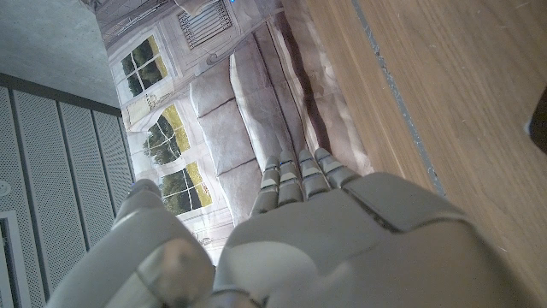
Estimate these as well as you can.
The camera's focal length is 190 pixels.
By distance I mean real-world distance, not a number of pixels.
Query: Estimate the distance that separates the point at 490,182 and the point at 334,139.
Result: Roughly 15.4 in.
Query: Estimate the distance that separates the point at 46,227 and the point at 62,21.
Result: Roughly 37.8 in.
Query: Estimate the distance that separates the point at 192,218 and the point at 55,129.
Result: Roughly 47.2 in.
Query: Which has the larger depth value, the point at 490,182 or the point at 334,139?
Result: The point at 334,139.
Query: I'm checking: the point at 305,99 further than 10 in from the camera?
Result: Yep.
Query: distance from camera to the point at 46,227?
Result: Roughly 39.5 in.
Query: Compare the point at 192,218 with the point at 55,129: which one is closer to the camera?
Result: The point at 192,218.
